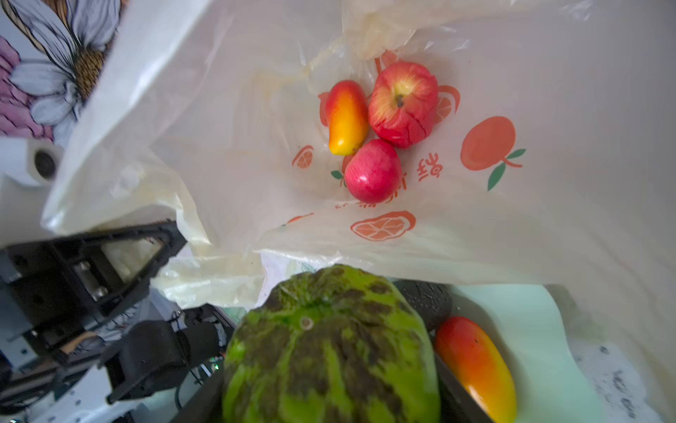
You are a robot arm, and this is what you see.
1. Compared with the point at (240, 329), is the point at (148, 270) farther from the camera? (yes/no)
yes
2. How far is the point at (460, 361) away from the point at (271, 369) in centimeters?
18.6 centimeters
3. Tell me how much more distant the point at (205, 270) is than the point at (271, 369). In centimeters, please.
13.3 centimeters
